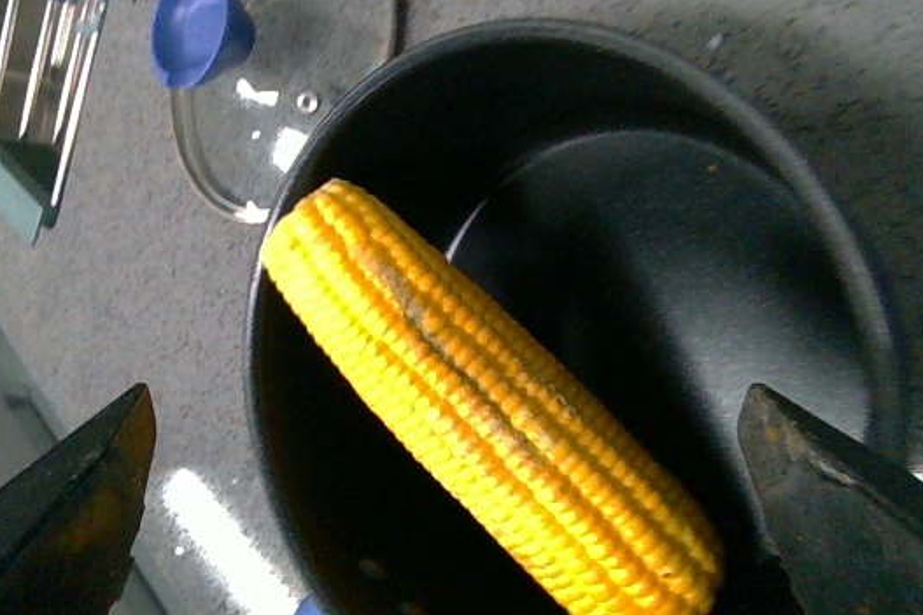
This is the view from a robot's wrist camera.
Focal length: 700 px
**In the camera's view, shifting the gripper which way, left or right, would narrow the sideways gap to the corn?**
Right.

**To put the pot seen at (627,209) at the image centre by turning the camera, should the camera turn left or right?**
Right.

